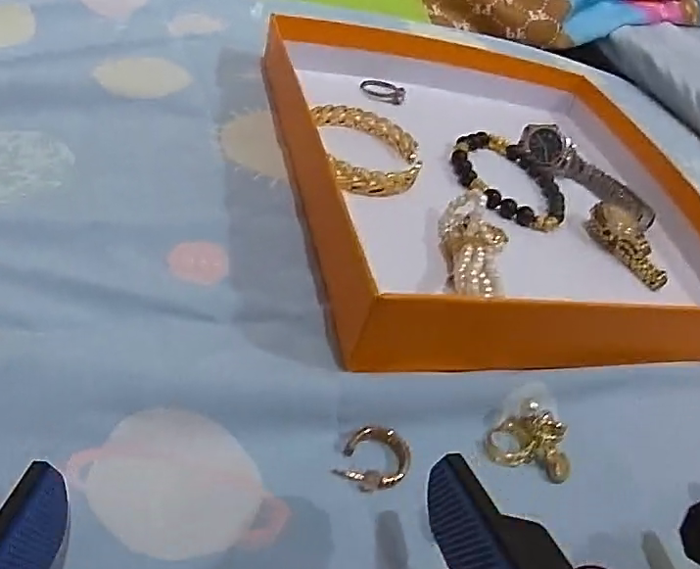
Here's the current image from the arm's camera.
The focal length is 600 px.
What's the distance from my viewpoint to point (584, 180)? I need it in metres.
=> 0.302
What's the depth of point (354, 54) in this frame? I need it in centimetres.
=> 31.2
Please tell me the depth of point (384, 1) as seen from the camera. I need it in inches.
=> 18.8
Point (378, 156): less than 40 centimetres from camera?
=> yes
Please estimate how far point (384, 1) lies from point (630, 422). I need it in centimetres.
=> 41.1
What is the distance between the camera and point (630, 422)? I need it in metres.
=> 0.188
